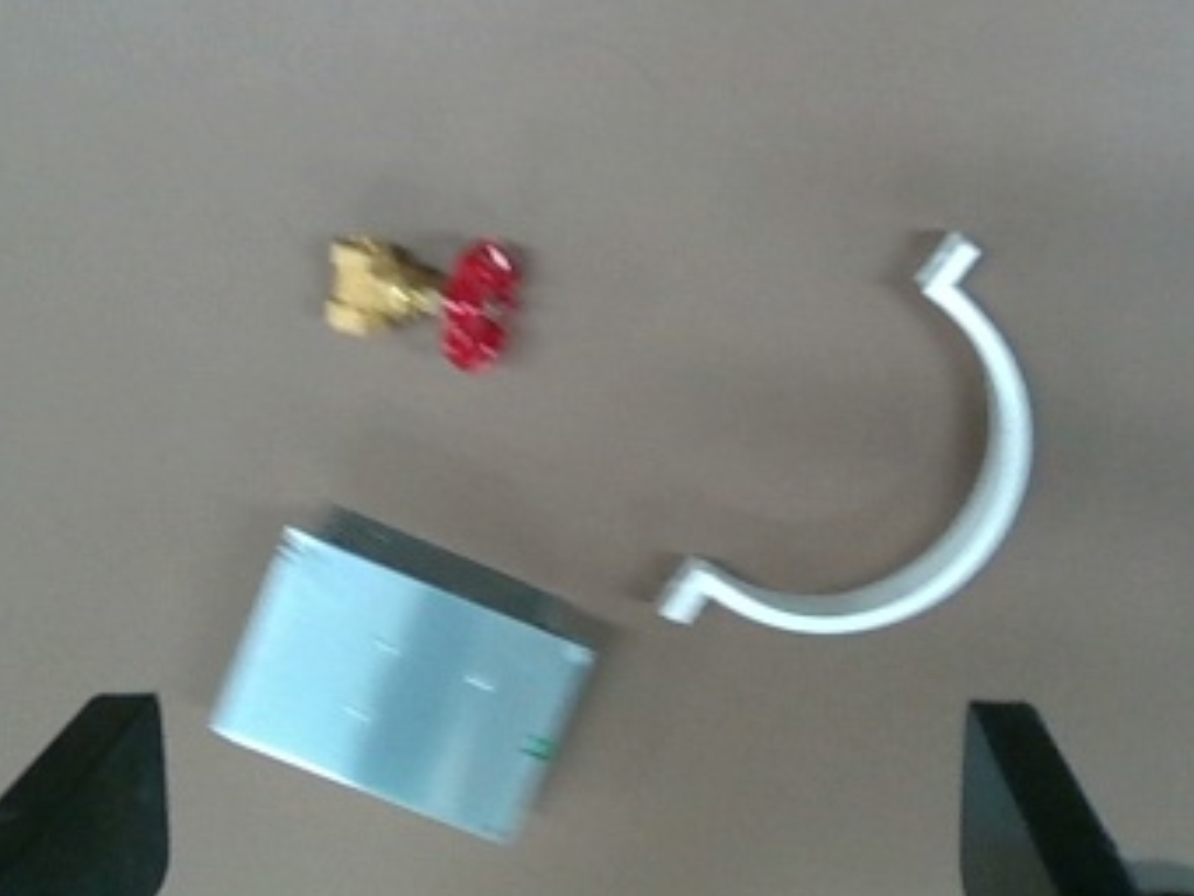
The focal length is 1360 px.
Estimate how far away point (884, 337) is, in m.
0.567
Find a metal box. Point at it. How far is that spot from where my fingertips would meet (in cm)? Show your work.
Where the fingertips would meet: pixel (563, 772), depth: about 16.4 cm
Metal box: pixel (407, 673), depth: about 55.4 cm
Forward = object depth - fingertip depth = 55.4 - 16.4 = 39.0 cm
Right of the fingertips: about -8.8 cm
Down from the fingertips: about 10.7 cm
Straight-line distance = sqrt(forward^2 + right^2 + down^2) = sqrt(39.0^2 + (-8.8)^2 + 10.7^2) = 41.4 cm
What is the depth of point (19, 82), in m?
0.550
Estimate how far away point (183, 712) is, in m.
0.600
